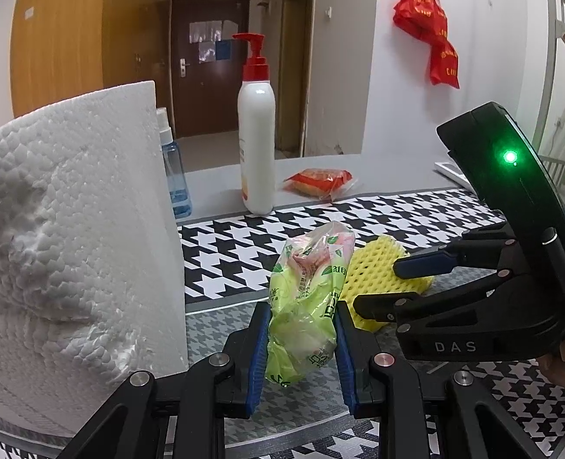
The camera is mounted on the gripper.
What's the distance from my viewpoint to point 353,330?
3.6 inches
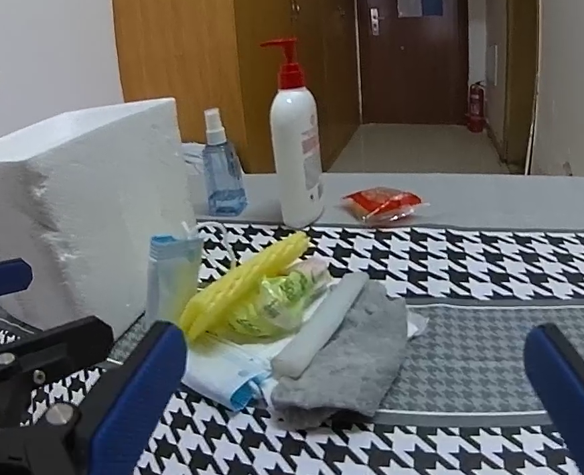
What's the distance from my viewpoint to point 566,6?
45.4 inches
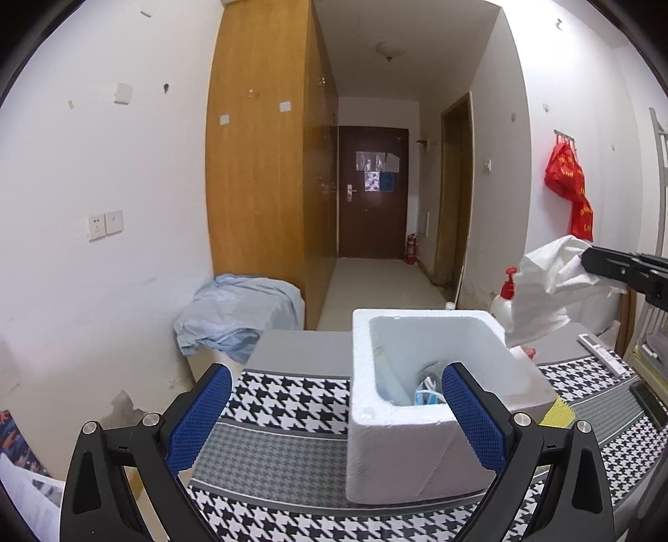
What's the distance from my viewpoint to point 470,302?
75.4 inches
